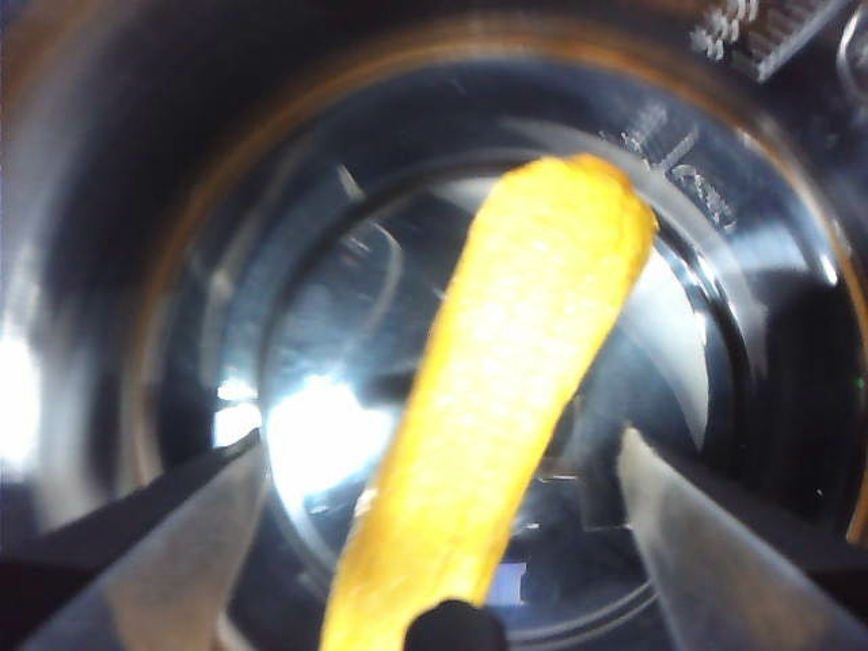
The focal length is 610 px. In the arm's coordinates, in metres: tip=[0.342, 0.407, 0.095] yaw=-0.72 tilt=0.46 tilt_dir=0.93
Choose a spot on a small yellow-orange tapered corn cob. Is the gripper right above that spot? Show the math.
Small yellow-orange tapered corn cob: pixel (509, 393)
Where the gripper would land: (444, 441)
Gap right in the picture ≈ 0.013 m
Gap up in the picture ≈ 0.010 m
Picture right, in the arm's axes = (cos(yaw), sin(yaw)) = (cos(-0.72), sin(-0.72)) = (0.752, -0.659)
Picture up, in the arm's axes = (-sin(yaw), cos(yaw)) = (0.659, 0.752)
Move = gap right × picture right + gap up × picture up = 0.013 × (0.752, -0.659) + 0.010 × (0.659, 0.752) = (0.016, -0.001) m
Target = tip + move = (0.342, 0.407) + (0.016, -0.001) = (0.358, 0.406) m
Length of the move = √(0.016² + (-0.001)²) = 0.016 m
Lined up (within 0.02 m)? 0.016 < 0.02, so yes
